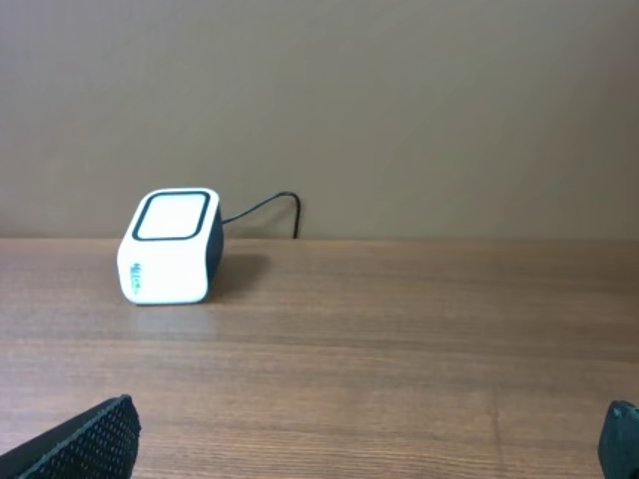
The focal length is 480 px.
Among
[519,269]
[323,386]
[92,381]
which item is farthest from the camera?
[519,269]

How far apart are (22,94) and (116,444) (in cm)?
67.1

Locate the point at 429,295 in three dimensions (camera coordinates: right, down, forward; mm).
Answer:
(116, 59, 495)

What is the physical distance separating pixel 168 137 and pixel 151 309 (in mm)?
233

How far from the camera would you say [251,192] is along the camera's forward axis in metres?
0.642

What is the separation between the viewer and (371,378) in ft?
1.266

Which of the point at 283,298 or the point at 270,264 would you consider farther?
the point at 270,264

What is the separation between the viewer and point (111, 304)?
1.728ft

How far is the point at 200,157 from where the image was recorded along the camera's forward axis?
24.93 inches

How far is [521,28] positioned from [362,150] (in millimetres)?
224

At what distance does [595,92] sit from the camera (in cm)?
52.3

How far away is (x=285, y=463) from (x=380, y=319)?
18.0 centimetres

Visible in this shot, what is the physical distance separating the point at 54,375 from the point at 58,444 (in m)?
0.401

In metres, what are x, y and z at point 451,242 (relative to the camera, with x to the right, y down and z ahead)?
(0.172, 0.004, 0.612)

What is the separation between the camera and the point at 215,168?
25.03 inches

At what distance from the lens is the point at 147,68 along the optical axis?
59.6 centimetres

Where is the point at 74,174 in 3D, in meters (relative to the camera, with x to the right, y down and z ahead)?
(-0.321, -0.086, 0.670)

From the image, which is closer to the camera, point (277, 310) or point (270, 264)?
point (277, 310)

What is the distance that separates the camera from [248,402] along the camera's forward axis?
37.3 centimetres

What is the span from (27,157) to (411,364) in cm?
57.4

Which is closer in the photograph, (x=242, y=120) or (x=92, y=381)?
(x=92, y=381)

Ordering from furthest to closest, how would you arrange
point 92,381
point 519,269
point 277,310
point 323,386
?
point 519,269
point 277,310
point 92,381
point 323,386

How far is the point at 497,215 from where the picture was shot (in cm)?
60.3
